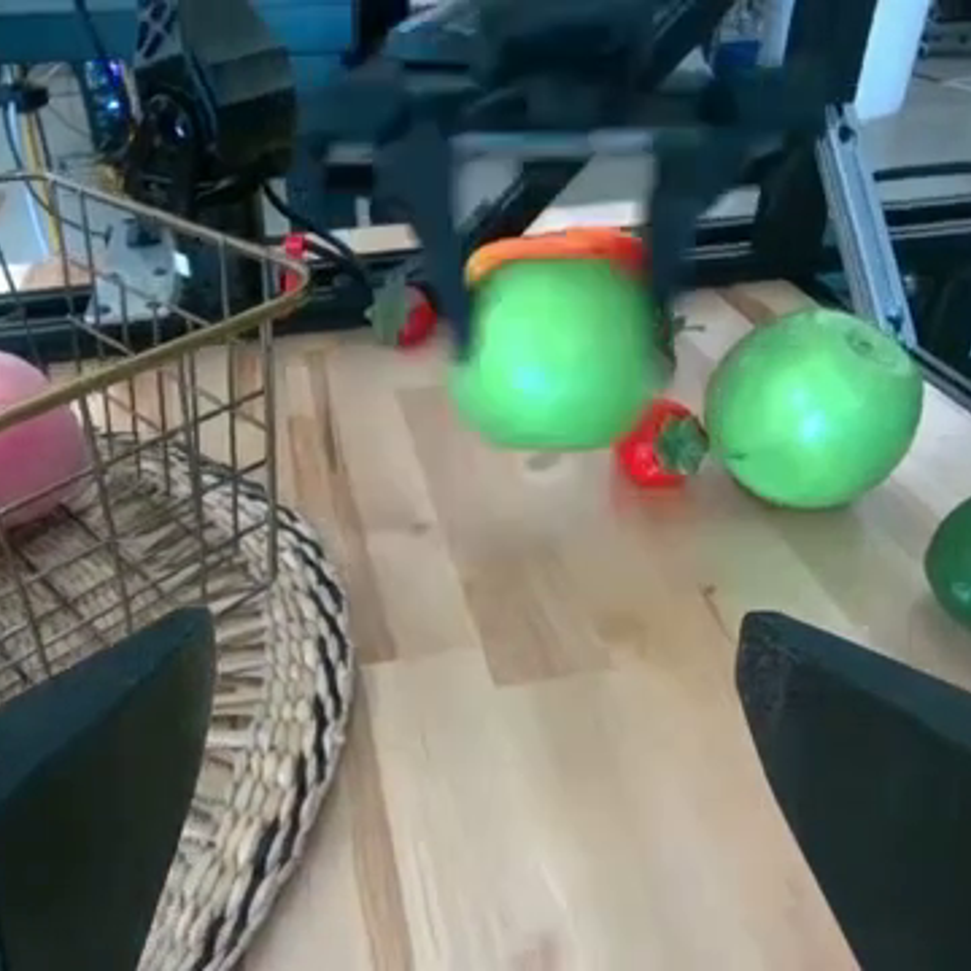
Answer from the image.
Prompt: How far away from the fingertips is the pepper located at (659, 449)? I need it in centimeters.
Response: About 28.5 cm.

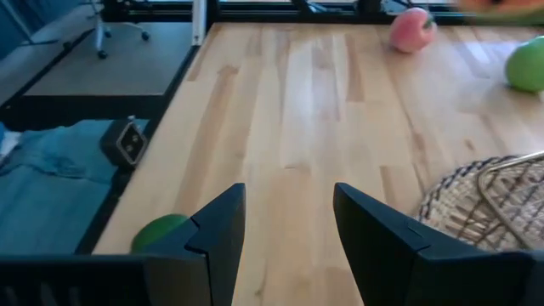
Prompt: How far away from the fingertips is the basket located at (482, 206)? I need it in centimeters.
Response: About 30.1 cm.

